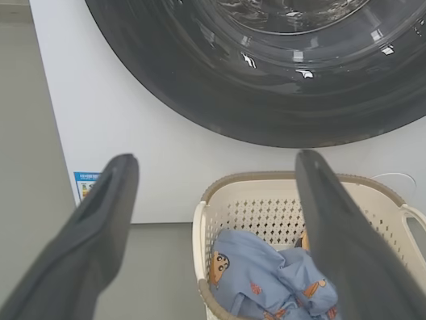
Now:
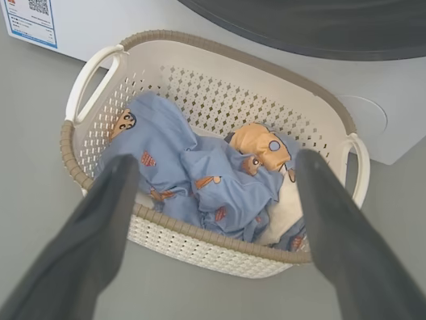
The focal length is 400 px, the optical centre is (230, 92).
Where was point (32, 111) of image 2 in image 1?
[129, 285]
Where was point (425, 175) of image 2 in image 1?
out of view
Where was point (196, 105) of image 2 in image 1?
[261, 226]
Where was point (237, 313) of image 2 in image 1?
out of view
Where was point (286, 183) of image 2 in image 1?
hidden
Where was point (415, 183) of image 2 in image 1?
out of view
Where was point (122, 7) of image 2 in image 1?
[185, 168]
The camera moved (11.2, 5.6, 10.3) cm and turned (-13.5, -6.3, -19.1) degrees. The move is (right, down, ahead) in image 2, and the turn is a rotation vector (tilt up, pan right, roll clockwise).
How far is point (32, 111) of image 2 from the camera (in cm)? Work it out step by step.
In image 1: (129, 285)
Lens distortion: small
With the camera's turn undone = (129, 285) rotated by (13.5, 6.3, 19.1) degrees = (142, 145)
Shift in x = 142 - 32 = 110 px
Pixels from centre = 142 - 230 = -88 px
Depth = (focal length * move right - pixels from centre * move ahead) / shift = (400 * 11.2 - (-88) * 10.3) / 110 = (4480 - (-906.4)) / 110 = 5386.4 / 110 = 49.0 cm
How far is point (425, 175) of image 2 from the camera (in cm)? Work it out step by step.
In image 1: out of view, so can't triangulate
Depth ≈ 59.4 cm
